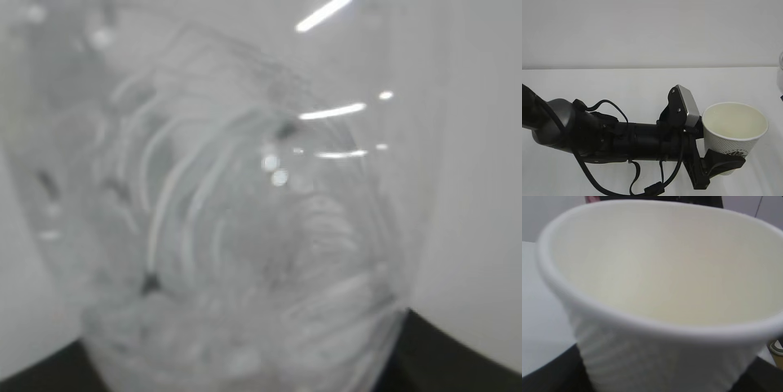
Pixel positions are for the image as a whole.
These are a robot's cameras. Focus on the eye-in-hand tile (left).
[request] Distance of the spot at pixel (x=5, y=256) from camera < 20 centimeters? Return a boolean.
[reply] False
